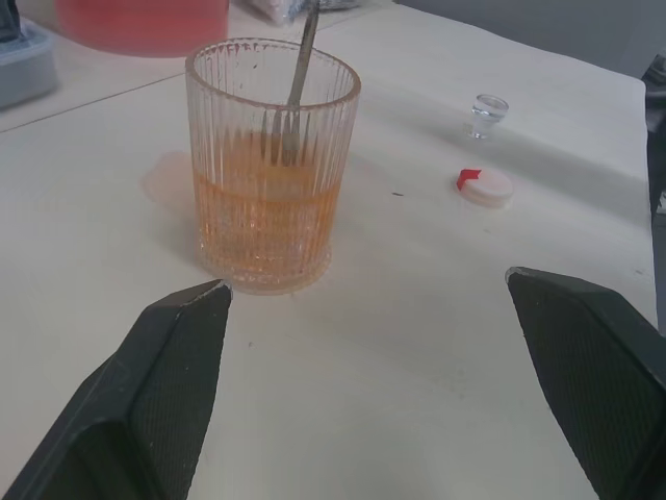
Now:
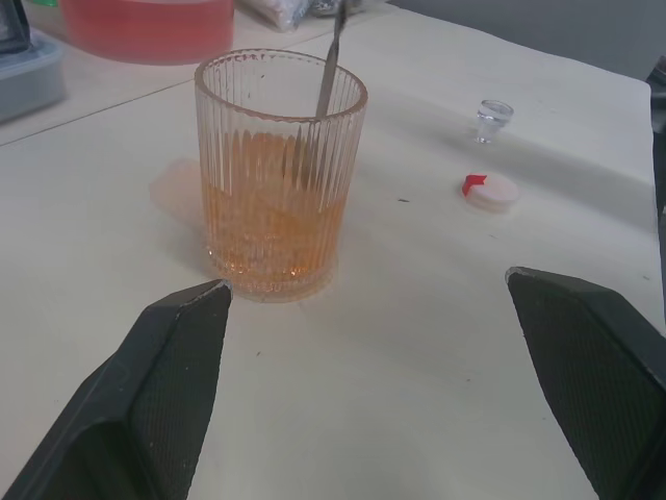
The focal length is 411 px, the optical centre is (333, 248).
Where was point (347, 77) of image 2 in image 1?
[340, 67]
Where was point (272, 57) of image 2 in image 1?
[264, 47]
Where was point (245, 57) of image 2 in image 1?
[237, 46]
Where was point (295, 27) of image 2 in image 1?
[291, 21]
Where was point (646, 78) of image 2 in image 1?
[642, 76]
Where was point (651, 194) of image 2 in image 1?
[645, 190]
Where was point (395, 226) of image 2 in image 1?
[389, 220]
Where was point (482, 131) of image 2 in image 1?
[477, 126]
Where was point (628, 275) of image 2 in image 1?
[620, 270]
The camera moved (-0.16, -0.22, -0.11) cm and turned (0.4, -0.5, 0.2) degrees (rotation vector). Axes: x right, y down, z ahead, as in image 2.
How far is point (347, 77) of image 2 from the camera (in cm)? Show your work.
Same point in image 1: (340, 67)
Lens distortion: small
Without the rotation = (340, 67) rotated by (-0.4, 0.5, -0.2) degrees = (343, 70)
Shift in y = 70 - 77 = -7 px, too small to triangulate
Estimated depth ≈ 18.2 cm
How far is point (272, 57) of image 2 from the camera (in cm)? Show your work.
Same point in image 1: (264, 47)
Lens distortion: small
Without the rotation = (264, 47) rotated by (-0.4, 0.5, -0.2) degrees = (267, 51)
Shift in y = 51 - 57 = -6 px, too small to triangulate
Estimated depth ≈ 18.6 cm
